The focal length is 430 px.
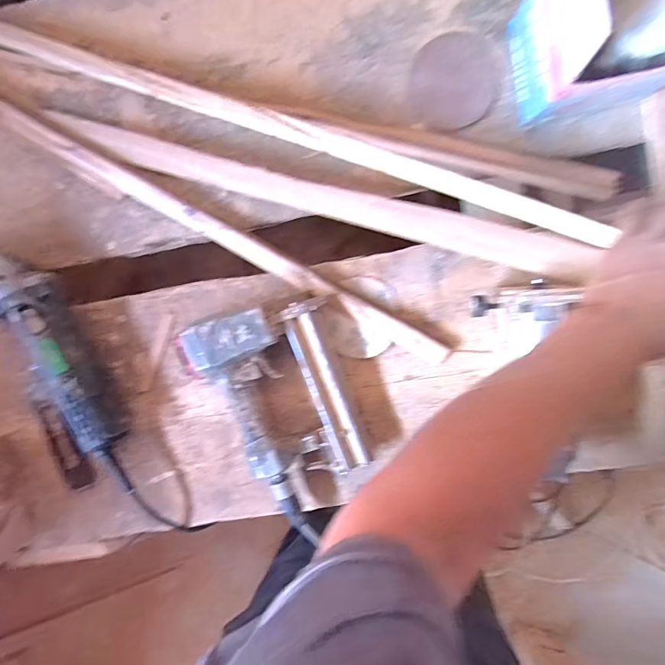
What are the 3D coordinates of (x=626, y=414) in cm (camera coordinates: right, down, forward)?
(34.6, 9.7, 50.4)

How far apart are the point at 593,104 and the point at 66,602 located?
215.1cm

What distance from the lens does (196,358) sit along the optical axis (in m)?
0.47

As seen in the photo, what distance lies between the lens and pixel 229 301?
20.36 inches

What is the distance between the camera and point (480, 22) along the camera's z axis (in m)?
0.46

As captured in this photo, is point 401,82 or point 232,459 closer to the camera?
point 401,82

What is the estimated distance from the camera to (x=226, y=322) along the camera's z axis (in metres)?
0.47

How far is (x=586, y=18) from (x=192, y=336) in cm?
45.0

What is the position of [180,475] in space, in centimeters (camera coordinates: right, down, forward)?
(-19.8, 18.7, 55.9)

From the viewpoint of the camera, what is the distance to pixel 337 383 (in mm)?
497

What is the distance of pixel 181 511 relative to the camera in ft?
1.84

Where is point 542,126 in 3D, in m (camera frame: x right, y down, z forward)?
(0.233, -0.229, 0.475)

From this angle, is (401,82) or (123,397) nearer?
(401,82)

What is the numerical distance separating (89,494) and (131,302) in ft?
0.90

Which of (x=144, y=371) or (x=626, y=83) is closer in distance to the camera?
(x=626, y=83)

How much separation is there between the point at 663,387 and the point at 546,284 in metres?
0.20

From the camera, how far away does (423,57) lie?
471 mm

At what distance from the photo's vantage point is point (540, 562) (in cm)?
132.7

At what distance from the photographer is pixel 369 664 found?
0.15 metres

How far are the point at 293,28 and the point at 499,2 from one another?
0.22 meters

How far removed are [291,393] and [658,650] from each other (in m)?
1.59
